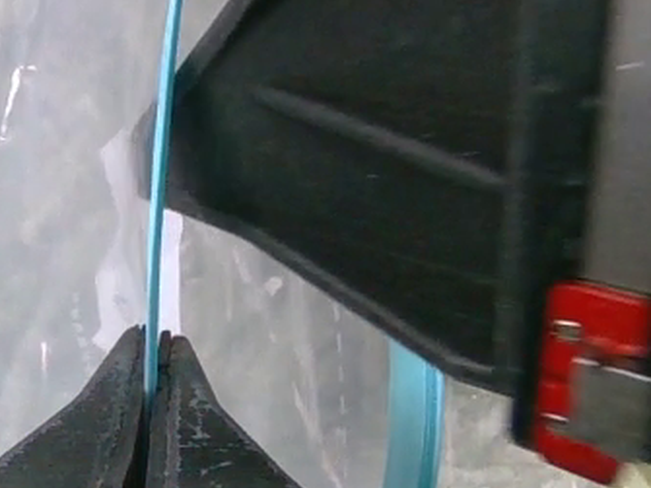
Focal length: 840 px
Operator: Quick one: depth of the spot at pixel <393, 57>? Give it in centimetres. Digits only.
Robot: 10
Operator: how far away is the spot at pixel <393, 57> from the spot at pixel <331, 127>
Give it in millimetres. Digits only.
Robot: 12
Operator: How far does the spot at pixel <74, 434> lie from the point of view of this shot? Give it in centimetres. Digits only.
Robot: 9
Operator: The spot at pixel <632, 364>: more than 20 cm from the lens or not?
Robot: No
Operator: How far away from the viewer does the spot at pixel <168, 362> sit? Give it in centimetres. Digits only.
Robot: 12
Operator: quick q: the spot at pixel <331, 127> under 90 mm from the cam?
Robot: No
